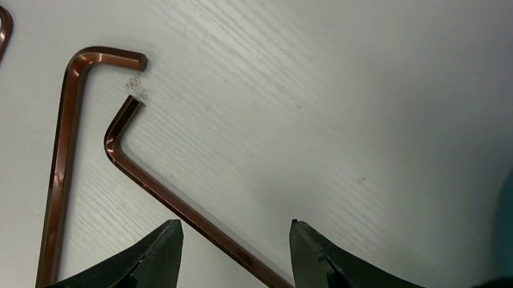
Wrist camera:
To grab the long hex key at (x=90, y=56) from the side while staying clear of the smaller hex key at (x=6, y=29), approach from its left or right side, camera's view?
right

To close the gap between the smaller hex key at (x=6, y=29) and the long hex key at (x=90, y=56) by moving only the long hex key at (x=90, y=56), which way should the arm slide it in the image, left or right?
left

